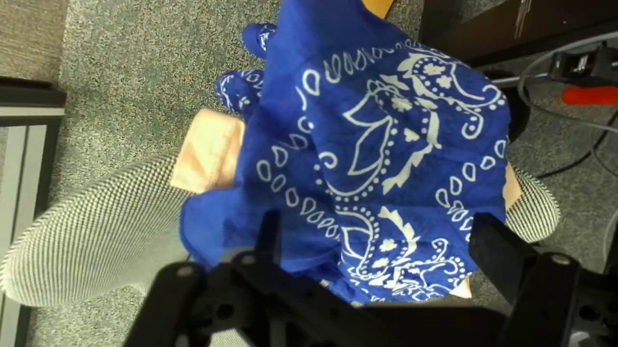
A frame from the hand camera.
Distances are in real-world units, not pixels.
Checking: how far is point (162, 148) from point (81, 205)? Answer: 34.7 inches
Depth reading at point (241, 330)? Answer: 4.5 inches
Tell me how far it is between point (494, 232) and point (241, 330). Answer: 4.0 inches
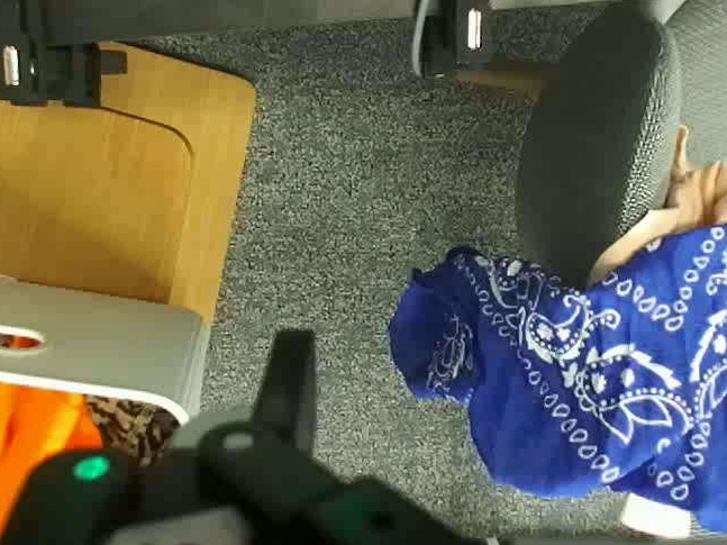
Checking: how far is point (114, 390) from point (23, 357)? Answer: 2.4 inches
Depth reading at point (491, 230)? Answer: 51.5 inches
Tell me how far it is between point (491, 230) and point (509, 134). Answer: 6.1 inches
